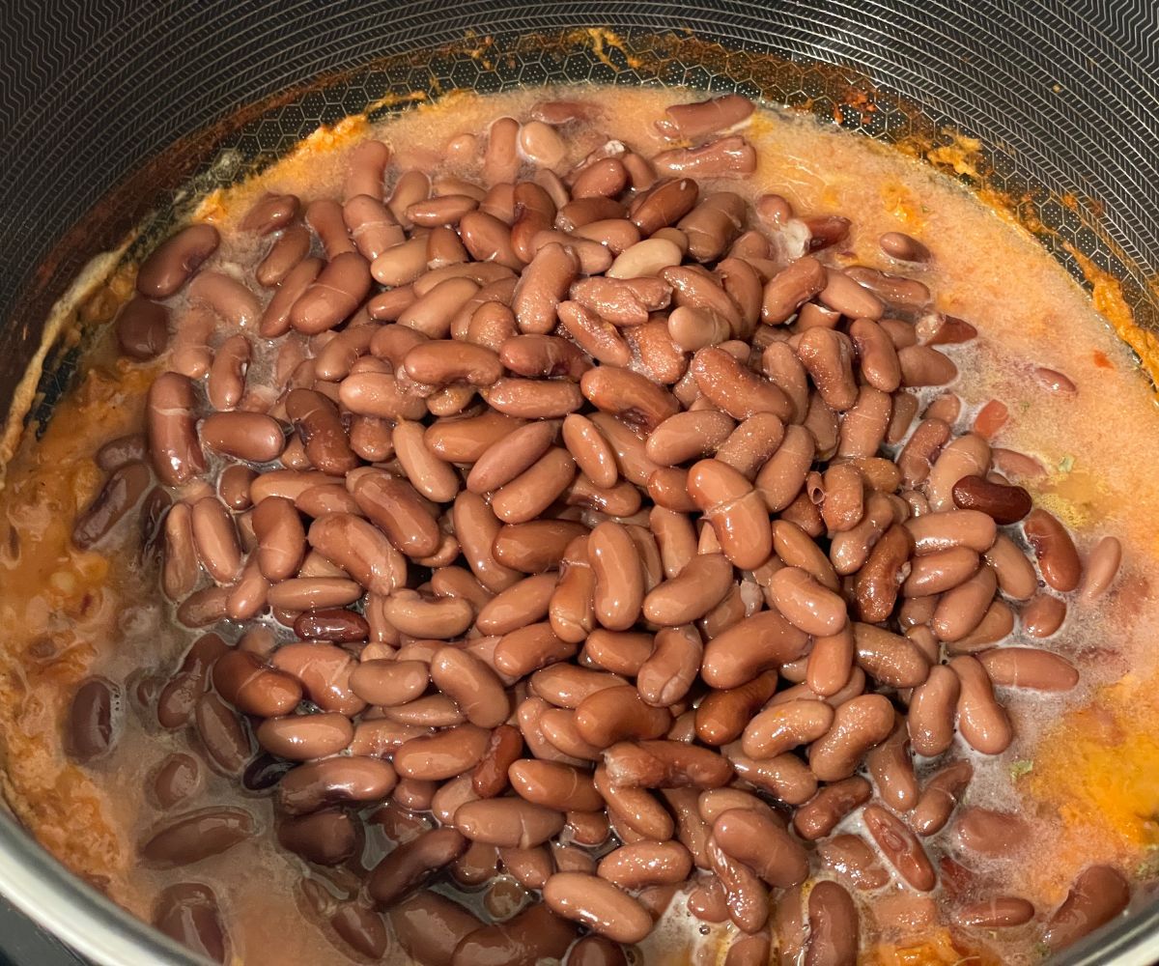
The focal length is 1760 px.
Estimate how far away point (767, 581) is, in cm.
24.8
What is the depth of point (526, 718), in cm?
24.3
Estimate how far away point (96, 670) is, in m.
0.26
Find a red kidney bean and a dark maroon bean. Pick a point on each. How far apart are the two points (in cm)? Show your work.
Red kidney bean: pixel (665, 765), depth ≈ 23.8 cm
Dark maroon bean: pixel (335, 782), depth ≈ 24.2 cm
Difference across the image ≈ 4.5 cm
Depth difference = 24.2 - 23.8 = 0.4 cm
Straight-line distance = √(difference across the image² + depth difference²) = √(4.5² + 0.4²) = 4.5 cm
